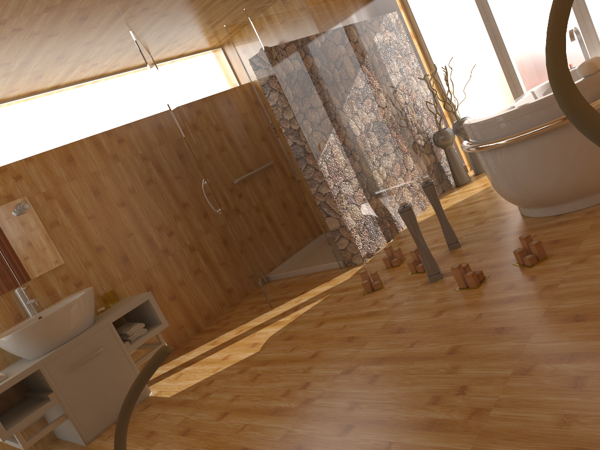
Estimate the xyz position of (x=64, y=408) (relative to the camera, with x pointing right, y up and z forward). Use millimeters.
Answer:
(-1352, -1052, 2986)

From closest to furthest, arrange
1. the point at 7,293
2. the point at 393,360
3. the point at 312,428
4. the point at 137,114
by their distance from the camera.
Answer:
the point at 312,428 < the point at 393,360 < the point at 7,293 < the point at 137,114

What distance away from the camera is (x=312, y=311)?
3.42 metres

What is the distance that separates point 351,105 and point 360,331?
205 cm

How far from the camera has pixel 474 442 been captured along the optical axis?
5.24 feet

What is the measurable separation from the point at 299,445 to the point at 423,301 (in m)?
1.09

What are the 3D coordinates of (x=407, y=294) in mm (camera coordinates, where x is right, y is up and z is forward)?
(611, -395, 2953)

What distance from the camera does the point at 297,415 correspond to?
2.24 metres

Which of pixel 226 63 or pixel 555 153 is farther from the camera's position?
pixel 226 63

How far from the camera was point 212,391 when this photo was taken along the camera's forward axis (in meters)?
2.93

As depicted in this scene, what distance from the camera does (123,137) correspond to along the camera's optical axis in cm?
412

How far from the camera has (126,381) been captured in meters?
3.26

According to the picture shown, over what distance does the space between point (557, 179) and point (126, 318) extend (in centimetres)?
300

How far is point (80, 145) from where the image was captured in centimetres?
388

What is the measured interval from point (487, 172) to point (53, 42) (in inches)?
108

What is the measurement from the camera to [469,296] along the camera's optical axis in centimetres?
256

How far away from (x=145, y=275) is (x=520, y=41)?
376 centimetres

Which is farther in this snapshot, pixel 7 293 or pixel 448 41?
pixel 448 41

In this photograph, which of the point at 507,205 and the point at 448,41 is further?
the point at 448,41

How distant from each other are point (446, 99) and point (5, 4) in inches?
142

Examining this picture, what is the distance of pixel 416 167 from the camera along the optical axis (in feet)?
15.1

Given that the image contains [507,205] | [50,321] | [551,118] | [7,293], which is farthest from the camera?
[507,205]

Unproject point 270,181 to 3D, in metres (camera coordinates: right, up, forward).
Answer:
(-0.28, 0.42, 5.09)
